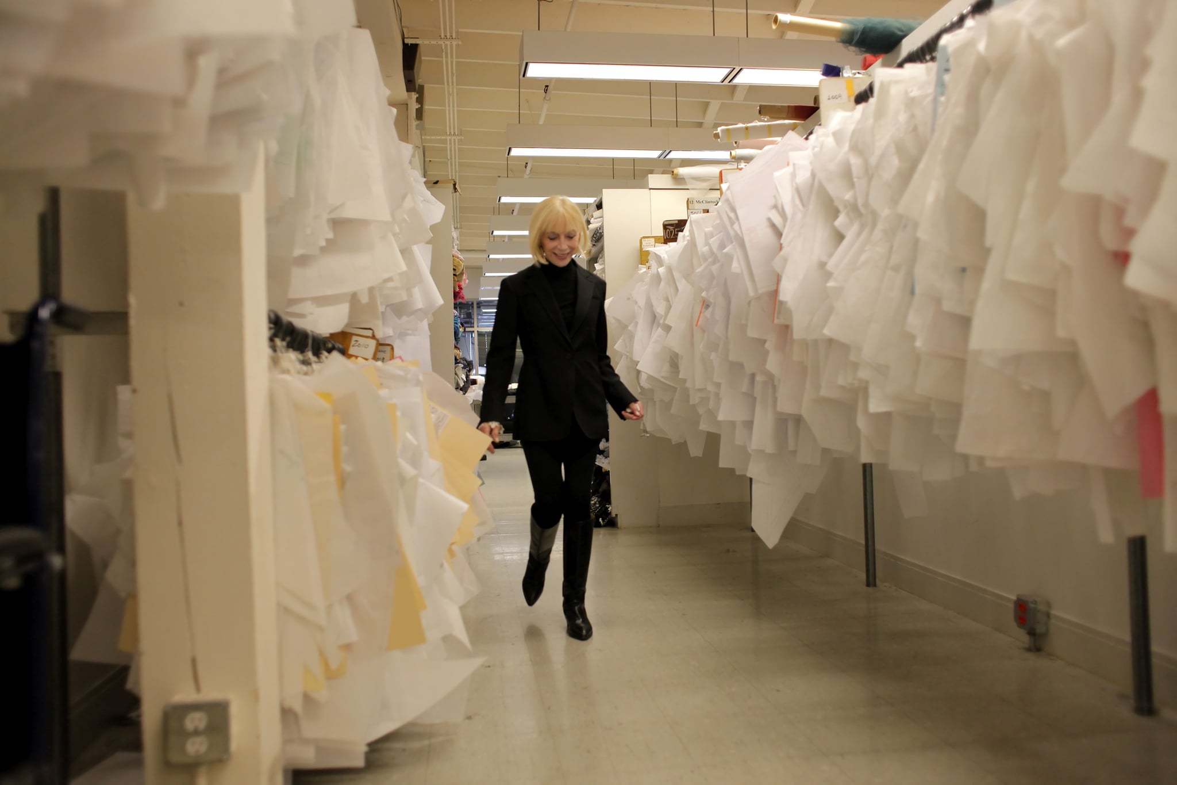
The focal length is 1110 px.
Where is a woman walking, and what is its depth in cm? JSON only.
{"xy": [557, 394], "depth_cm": 416.3}
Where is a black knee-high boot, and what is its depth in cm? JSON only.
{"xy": [577, 577], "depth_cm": 420.1}
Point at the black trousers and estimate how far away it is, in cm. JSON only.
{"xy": [561, 478], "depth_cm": 427.6}
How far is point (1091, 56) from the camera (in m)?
2.21
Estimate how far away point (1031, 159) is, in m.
2.37
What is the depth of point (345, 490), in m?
2.58
